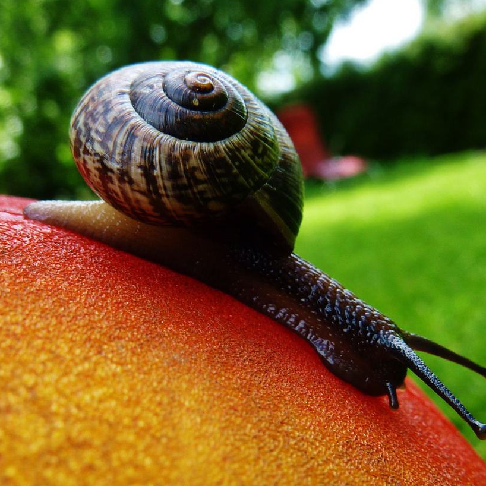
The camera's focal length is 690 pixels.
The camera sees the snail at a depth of 62 mm.
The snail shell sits 57 mm from the camera.
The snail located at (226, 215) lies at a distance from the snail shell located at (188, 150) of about 7 mm.
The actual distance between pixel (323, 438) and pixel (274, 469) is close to 6 mm.
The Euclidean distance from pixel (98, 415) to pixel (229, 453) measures 9 mm.
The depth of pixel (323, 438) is 51 mm.
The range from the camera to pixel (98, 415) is 44 mm.
